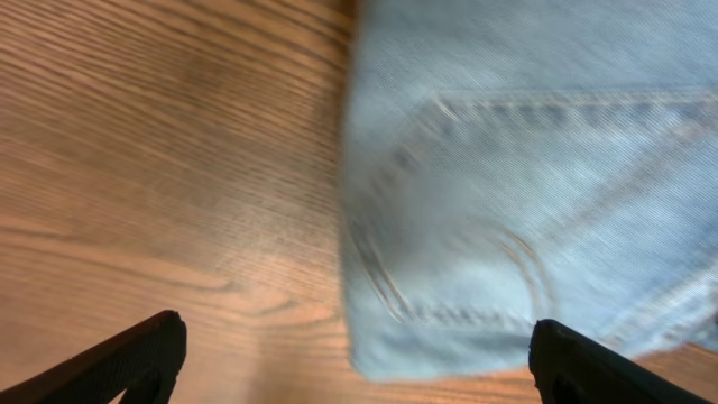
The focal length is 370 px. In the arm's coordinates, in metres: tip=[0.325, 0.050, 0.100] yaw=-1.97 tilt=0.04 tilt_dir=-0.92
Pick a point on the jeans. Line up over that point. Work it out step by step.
Jeans: pixel (530, 177)
Where the gripper would land: (355, 180)
Gap right in the picture ≈ 0.093 m
Gap up in the picture ≈ 0.002 m
Picture right, in the arm's axes = (cos(yaw), sin(yaw)) = (cos(-1.97), sin(-1.97)) = (-0.389, -0.921)
Picture up, in the arm's axes = (-sin(yaw), cos(yaw)) = (0.921, -0.389)
Move = gap right × picture right + gap up × picture up = 0.093 × (-0.389, -0.921) + 0.002 × (0.921, -0.389) = (-0.034, -0.086) m
Target = tip + move = (0.325, 0.050) + (-0.034, -0.086) = (0.291, -0.036) m
Length of the move = √((-0.034)² + (-0.086)²) = 0.092 m
Lined up to begin with (within 0.02 m)? 0.092 ≥ 0.02, so no
